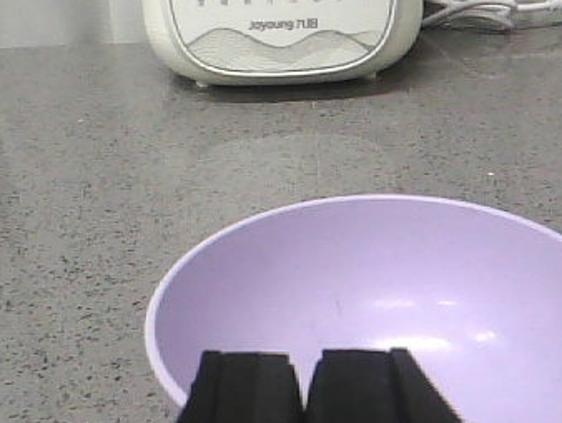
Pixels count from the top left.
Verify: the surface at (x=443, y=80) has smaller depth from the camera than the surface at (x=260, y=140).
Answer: Nope.
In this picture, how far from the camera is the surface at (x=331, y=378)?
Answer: Roughly 10.2 centimetres.
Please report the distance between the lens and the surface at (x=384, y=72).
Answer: Roughly 61.1 centimetres.
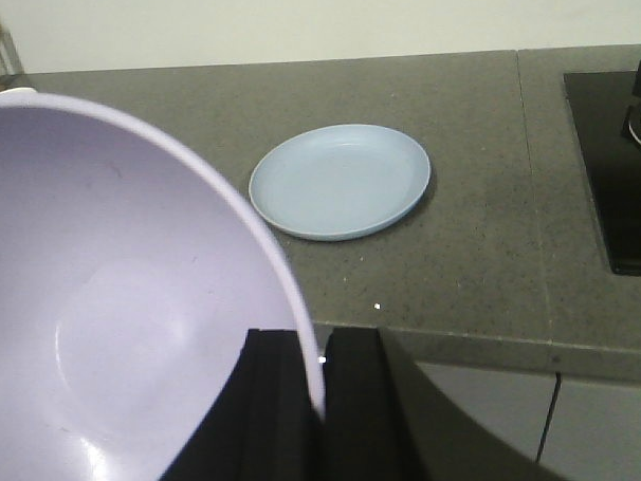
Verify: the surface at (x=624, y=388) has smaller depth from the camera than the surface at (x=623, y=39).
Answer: Yep.
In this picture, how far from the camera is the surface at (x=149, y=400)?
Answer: Roughly 17.3 centimetres.
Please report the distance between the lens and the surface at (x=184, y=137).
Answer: Roughly 81.5 centimetres.
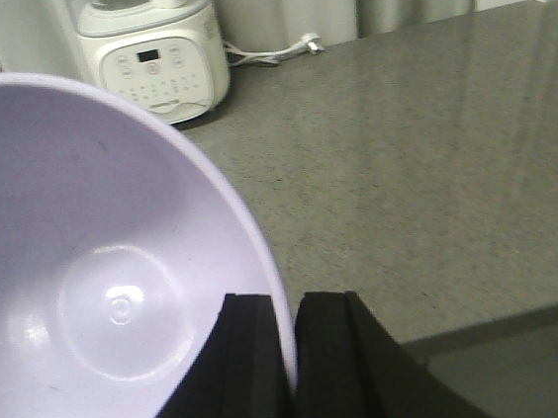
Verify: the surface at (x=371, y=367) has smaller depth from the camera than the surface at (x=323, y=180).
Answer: Yep.
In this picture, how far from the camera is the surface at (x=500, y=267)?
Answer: Roughly 49.6 centimetres.
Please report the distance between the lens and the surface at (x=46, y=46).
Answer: Roughly 85.1 centimetres.
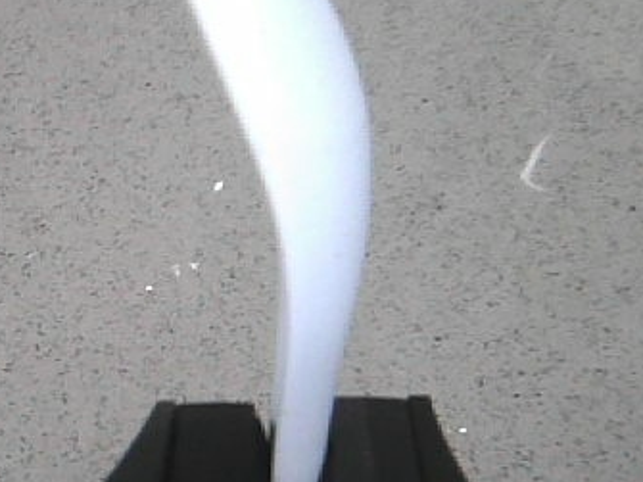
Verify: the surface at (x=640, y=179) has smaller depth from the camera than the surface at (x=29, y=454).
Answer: Nope.
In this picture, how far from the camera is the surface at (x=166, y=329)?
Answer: Roughly 40.4 centimetres.
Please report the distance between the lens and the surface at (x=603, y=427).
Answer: Roughly 41.1 centimetres.
